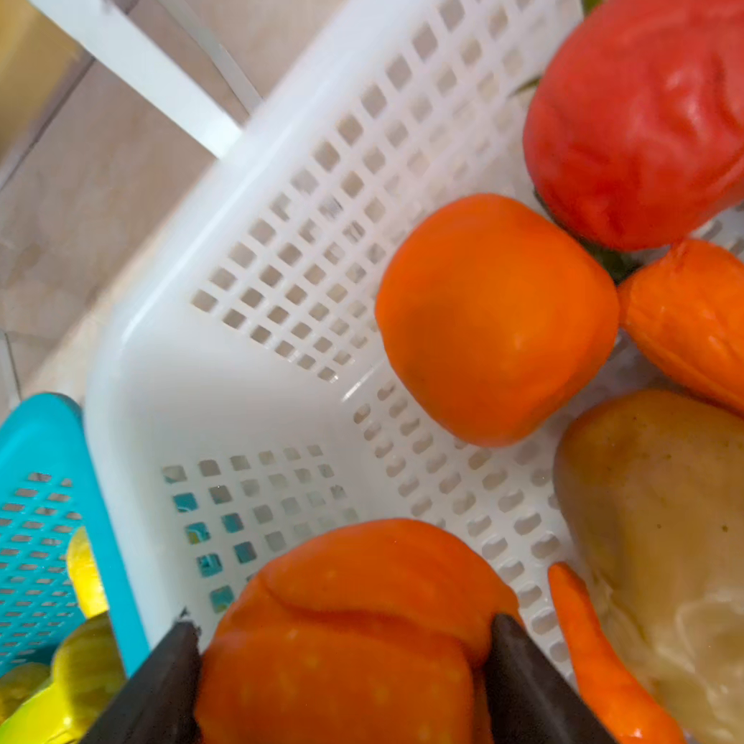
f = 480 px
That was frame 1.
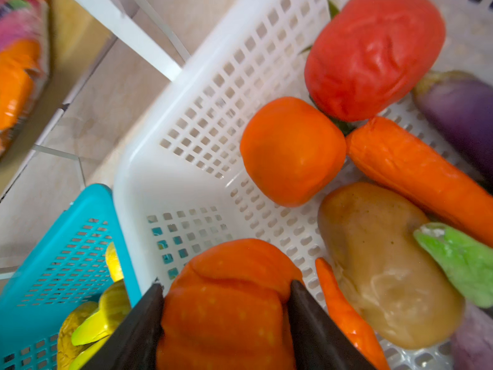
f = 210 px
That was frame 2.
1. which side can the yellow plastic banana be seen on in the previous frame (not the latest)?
left
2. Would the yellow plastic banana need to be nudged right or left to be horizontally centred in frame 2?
right
